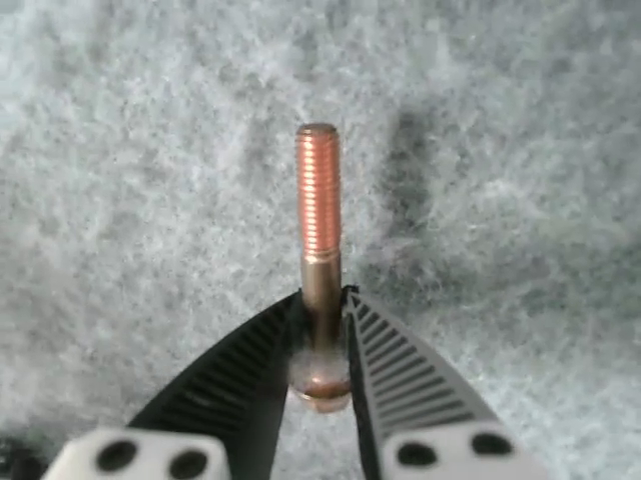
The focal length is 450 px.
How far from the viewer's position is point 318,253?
11.1 centimetres

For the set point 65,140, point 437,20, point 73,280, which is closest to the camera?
point 437,20

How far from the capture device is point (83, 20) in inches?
4.61

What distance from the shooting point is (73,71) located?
12.3 cm

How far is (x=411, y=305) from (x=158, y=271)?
0.082 m

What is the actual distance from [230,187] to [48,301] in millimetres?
81

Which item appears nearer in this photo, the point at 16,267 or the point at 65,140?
the point at 65,140

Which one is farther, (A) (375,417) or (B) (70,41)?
(B) (70,41)

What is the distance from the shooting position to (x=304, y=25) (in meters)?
0.113

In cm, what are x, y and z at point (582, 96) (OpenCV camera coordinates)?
(6.5, -3.6, 11.3)

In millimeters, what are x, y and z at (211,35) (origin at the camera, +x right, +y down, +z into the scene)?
(-28, -52, 115)

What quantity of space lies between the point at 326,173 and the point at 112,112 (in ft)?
0.221

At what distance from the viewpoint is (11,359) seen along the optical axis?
0.170m

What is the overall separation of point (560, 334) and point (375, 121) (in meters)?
0.088

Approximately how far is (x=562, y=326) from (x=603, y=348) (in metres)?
0.016

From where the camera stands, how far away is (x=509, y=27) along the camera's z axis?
108mm

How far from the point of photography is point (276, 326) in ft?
0.380

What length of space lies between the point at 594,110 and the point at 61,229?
157 millimetres

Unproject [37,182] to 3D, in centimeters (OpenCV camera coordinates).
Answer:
(-8.7, -1.7, 13.8)

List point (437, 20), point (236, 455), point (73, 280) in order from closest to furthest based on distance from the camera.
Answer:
point (236, 455) → point (437, 20) → point (73, 280)

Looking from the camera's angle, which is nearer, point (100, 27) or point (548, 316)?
point (100, 27)

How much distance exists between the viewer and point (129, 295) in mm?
152

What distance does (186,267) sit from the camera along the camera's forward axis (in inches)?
5.70
